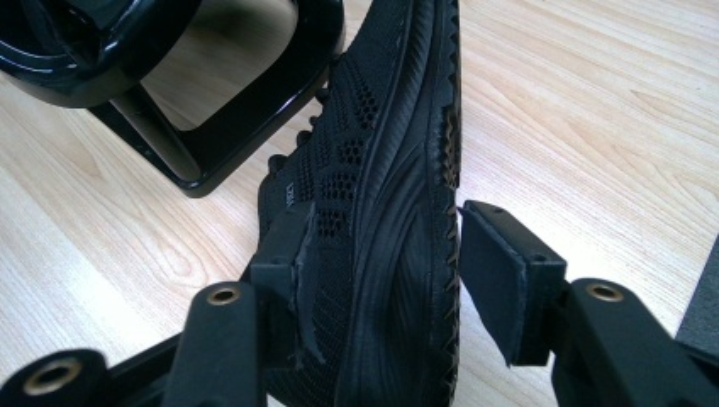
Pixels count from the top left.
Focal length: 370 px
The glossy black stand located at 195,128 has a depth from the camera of 10 inches.
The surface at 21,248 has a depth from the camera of 9 inches.
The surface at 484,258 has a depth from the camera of 3 inches.
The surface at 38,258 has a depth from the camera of 9 inches.
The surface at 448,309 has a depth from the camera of 5 inches.
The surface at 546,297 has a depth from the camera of 3 inches.
